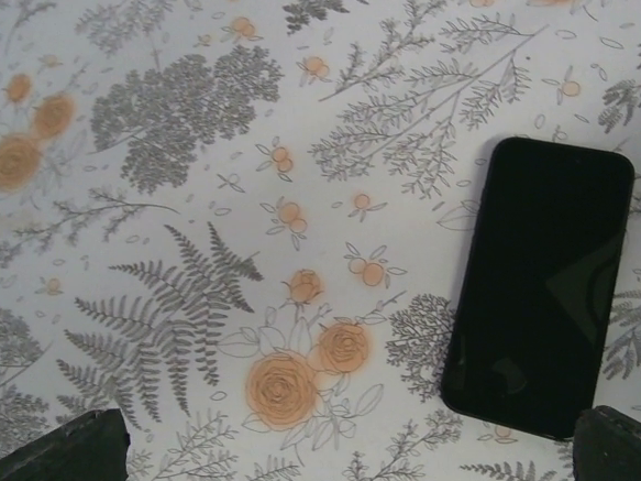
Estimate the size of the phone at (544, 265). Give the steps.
Physical size ≈ 14.6 cm
Edge pixels: (509, 426), (571, 146)
Apparent size = √((571 - 509)² + (426 - 146)²) = 287 px
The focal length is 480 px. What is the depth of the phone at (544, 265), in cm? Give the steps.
Depth = focal length × physical size / apparent size = 480 × 14.6 / 287 = 24.4 cm
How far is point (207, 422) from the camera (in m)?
0.262
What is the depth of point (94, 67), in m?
0.320
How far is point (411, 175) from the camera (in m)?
0.269
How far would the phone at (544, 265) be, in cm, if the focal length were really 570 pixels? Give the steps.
Depth = focal length × physical size / apparent size = 570 × 14.6 / 287 = 29.0 cm
